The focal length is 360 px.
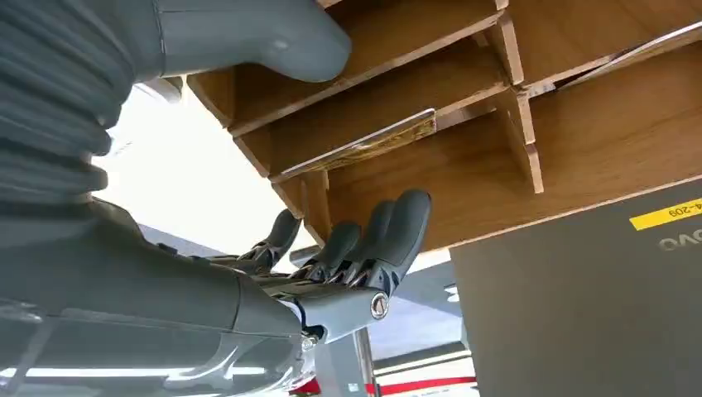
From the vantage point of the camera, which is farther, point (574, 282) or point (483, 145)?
point (574, 282)

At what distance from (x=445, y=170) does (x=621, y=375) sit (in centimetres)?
17.3

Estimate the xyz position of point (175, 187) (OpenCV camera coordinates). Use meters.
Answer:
(-0.156, -0.012, 0.317)

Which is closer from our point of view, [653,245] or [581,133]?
[581,133]

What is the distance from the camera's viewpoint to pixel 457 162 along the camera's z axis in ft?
0.625

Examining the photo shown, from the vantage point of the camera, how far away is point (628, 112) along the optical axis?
0.162 meters

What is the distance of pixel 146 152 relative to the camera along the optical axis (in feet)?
0.889

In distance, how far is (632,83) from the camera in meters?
0.167

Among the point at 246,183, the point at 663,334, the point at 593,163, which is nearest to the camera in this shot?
the point at 593,163

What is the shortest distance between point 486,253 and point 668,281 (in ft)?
0.411

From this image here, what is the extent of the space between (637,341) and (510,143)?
164 mm

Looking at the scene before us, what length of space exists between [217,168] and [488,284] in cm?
25.1

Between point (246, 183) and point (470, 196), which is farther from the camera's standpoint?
point (246, 183)

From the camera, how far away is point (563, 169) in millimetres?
164

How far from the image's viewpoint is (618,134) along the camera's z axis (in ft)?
0.524

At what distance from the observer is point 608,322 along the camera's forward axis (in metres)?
0.241

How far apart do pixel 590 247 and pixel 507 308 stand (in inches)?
3.16

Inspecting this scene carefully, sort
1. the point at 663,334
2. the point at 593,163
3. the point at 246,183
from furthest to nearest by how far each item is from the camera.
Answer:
the point at 246,183 → the point at 663,334 → the point at 593,163

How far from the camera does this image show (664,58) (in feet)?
0.546

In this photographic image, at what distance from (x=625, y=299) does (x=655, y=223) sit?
2.62 inches

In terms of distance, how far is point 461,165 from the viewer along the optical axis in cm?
18.9

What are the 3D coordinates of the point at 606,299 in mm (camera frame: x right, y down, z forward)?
(180, 70, 250)

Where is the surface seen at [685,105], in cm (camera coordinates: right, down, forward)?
(14.4, -4.1, 15.3)
